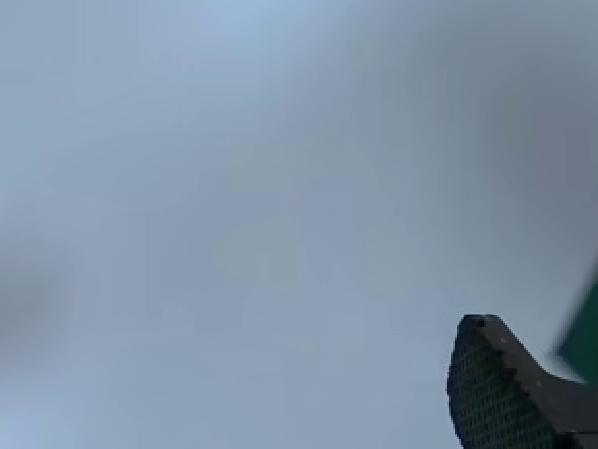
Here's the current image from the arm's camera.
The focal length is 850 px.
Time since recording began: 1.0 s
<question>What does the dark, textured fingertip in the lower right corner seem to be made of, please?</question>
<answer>It seems to be made of a rubbery or plastic material with a fine grid texture.</answer>
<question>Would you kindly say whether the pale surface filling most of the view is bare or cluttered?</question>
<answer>The pale surface is mostly bare.</answer>
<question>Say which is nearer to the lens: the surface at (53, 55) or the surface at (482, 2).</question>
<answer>The surface at (53, 55).</answer>
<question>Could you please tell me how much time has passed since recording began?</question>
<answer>1.0 s has passed since recording began.</answer>
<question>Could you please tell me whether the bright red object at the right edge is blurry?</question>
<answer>The object at the right edge is green rather than red, and it does look blurry.</answer>
